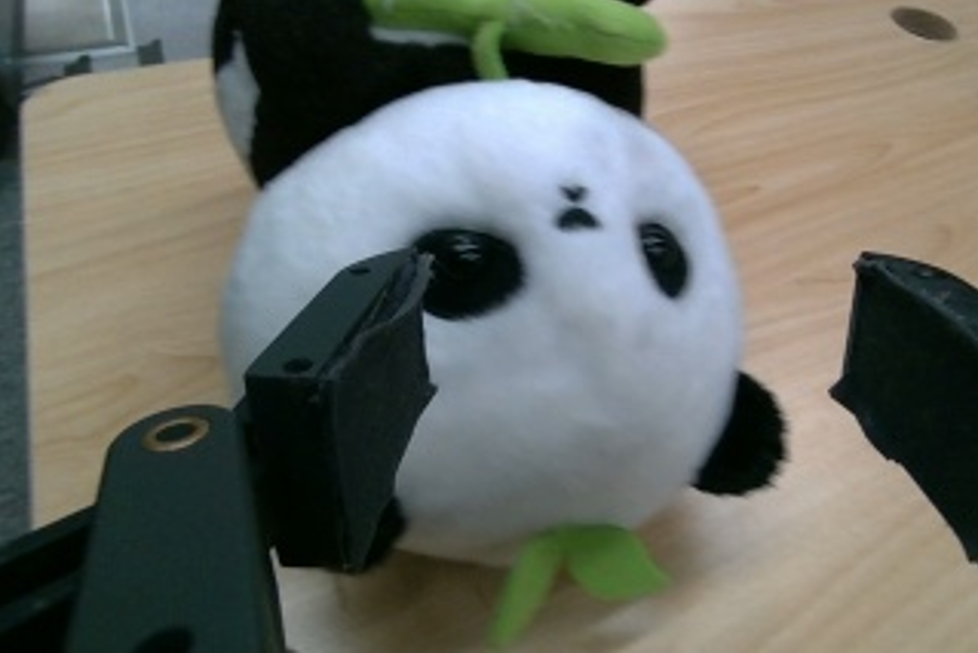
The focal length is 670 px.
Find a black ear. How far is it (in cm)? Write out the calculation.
Position in the image: (749, 452)
Endpoints: (730, 492), (772, 394)
Apparent size = sqrt((772 - 730)^2 + (492 - 394)^2) = 107 px
Physical size: about 3.0 cm
Depth = focal length * physical size / apparent size = 670 * 3.0 / 107 = 18.8 cm
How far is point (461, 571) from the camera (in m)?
0.19
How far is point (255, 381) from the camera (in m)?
0.07
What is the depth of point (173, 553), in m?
0.05
